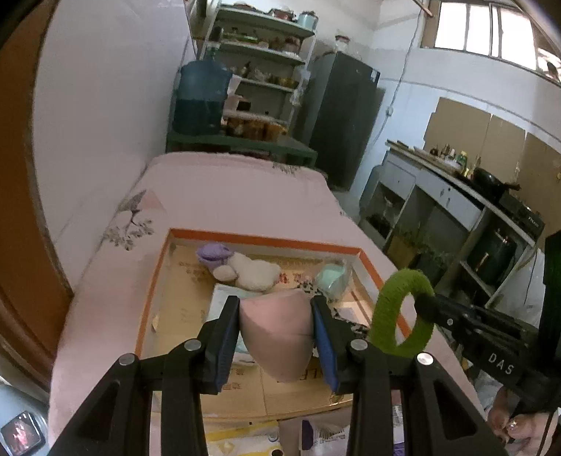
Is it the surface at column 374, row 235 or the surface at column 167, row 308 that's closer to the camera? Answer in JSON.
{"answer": "surface at column 167, row 308"}
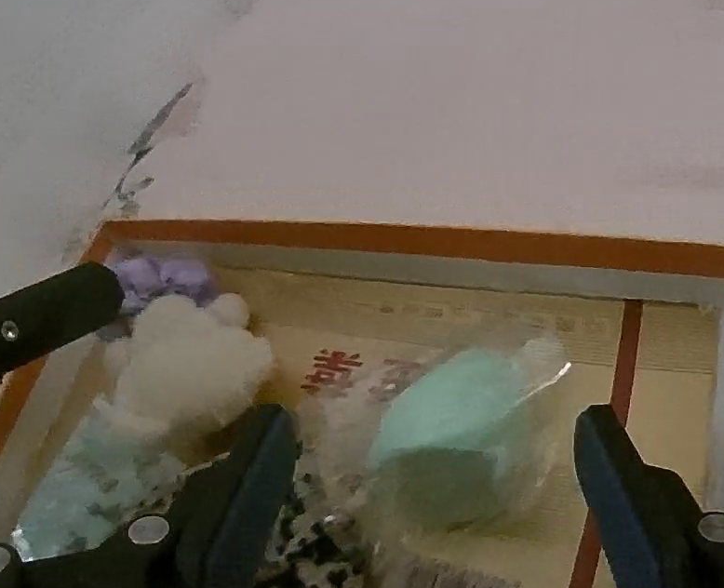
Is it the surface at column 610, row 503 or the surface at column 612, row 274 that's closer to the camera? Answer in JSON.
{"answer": "surface at column 610, row 503"}
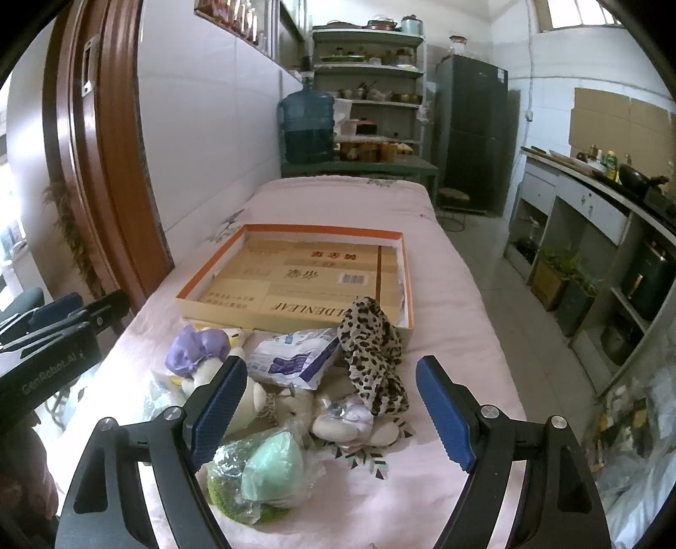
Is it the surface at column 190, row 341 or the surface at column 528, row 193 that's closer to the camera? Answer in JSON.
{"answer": "surface at column 190, row 341"}
